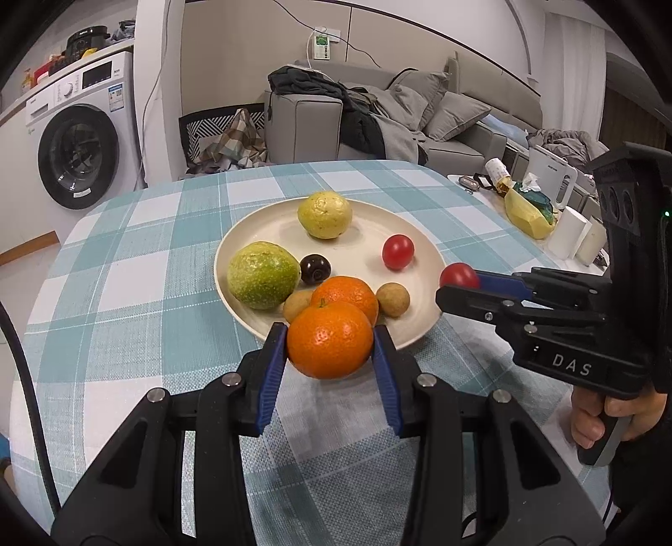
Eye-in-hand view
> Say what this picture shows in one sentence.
Two black grippers are handling fruit at a plate on a checked tablecloth in a living space.
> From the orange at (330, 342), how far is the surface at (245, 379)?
About 0.037m.
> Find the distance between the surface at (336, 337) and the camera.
About 0.101m.
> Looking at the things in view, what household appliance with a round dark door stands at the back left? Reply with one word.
Washer
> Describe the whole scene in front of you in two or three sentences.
A cream plate of assorted fruit sits on a table covered with a teal and white checked cloth, and a black gripper in front holds an orange by the plate's edge. On the right, a hand holds another black gripper marked DAS, with a small red fruit at its tip. Behind the table are a grey sofa with cushions and a white front-loading washing machine.
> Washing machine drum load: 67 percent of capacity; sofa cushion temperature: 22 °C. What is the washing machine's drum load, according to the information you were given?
The washing machine's drum load is 67 percent of capacity.
